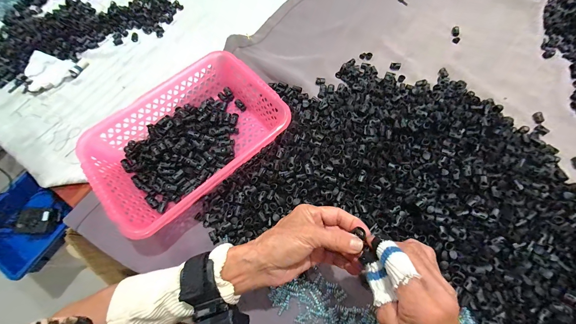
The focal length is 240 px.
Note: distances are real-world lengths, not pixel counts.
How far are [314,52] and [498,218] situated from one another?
453 millimetres

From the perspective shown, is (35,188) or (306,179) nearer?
(306,179)

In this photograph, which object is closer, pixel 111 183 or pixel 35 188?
pixel 111 183

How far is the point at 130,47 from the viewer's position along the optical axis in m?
0.59

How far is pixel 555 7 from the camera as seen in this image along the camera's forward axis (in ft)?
1.79

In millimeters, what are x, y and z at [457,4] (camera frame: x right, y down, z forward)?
(411, -381, 589)

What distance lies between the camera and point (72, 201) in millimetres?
444

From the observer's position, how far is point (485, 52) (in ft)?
1.69

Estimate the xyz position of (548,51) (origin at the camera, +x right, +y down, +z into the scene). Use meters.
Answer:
(0.559, -0.237, 0.522)

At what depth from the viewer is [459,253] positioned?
0.34 meters

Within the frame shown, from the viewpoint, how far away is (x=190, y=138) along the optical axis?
44.6 centimetres

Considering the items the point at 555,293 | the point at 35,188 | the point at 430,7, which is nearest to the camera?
the point at 555,293

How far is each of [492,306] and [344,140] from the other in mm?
309

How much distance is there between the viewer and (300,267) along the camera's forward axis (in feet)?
0.88

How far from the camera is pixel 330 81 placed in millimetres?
507

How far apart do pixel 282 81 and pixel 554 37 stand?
607 millimetres

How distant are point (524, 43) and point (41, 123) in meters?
1.04

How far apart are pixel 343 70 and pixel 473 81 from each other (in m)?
0.26

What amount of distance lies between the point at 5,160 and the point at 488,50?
169.5cm

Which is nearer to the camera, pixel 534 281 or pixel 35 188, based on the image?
pixel 534 281

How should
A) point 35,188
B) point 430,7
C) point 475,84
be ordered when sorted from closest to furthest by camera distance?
1. point 475,84
2. point 430,7
3. point 35,188

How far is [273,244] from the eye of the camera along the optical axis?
242mm

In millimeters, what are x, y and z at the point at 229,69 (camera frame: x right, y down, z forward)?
(-117, -185, 484)
